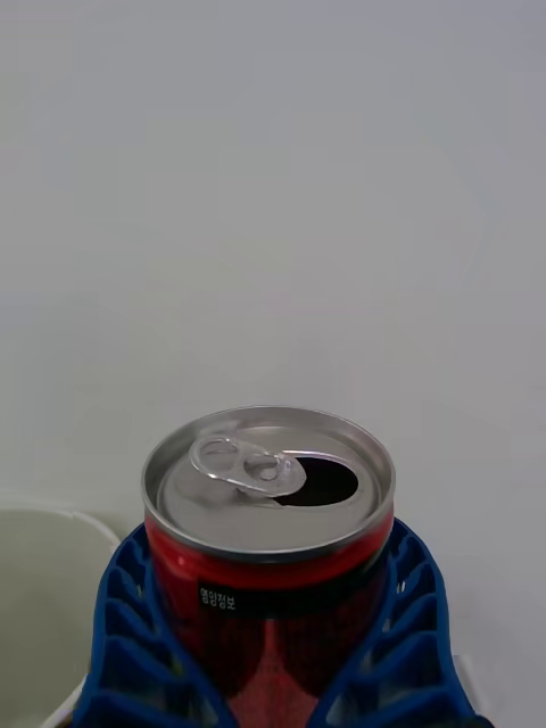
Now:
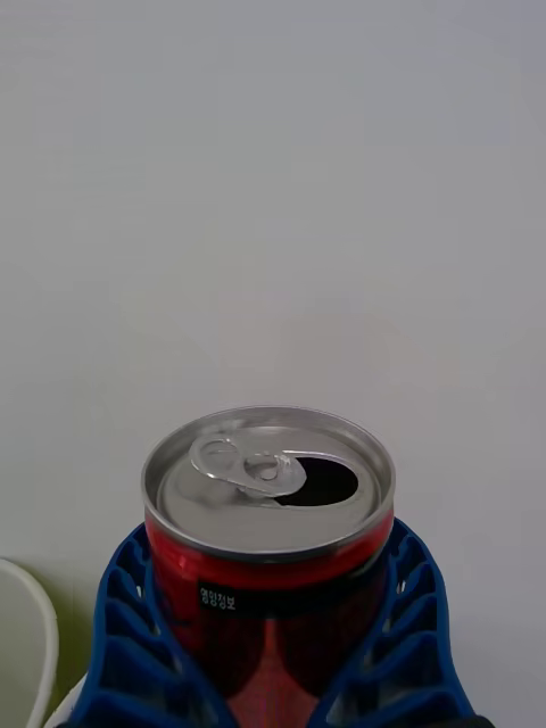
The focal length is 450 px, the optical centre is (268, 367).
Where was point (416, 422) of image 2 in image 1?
[415, 410]
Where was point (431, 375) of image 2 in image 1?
[427, 376]
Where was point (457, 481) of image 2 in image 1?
[443, 456]
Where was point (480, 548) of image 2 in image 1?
[458, 511]
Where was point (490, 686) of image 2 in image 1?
[462, 629]
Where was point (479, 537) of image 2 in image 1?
[458, 501]
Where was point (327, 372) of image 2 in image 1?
[352, 370]
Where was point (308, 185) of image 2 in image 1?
[349, 239]
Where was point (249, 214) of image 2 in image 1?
[306, 255]
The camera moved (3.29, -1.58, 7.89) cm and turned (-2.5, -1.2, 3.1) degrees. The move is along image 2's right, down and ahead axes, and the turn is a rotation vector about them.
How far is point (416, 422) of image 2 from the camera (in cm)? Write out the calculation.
Same point in image 1: (415, 410)
Lens distortion: small
Without the rotation = (415, 410) rotated by (2.5, 1.2, -3.1) degrees = (427, 382)
Shift in y = 382 − 422 = -40 px
Pixels from centre = 382 − 367 = 15 px
Depth = (focal length × move down − pixels from centre × move ahead) / shift = (450 × (-1.58) − 15 × 7.89) / (-40) = (-711 − 118.35) / (-40) = -829.35 / (-40) = 20.7 cm
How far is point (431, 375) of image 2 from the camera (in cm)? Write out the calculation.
Same point in image 1: (427, 376)
Lens distortion: small
Without the rotation = (427, 376) rotated by (2.5, 1.2, -3.1) degrees = (437, 347)
Shift in y = 347 − 375 = -28 px
Pixels from centre = 347 − 367 = -20 px
Depth = (focal length × move down − pixels from centre × move ahead) / shift = (450 × (-1.58) − (-20) × 7.89) / (-28) = (-711 − (-157.8)) / (-28) = -553.2 / (-28) = 19.8 cm
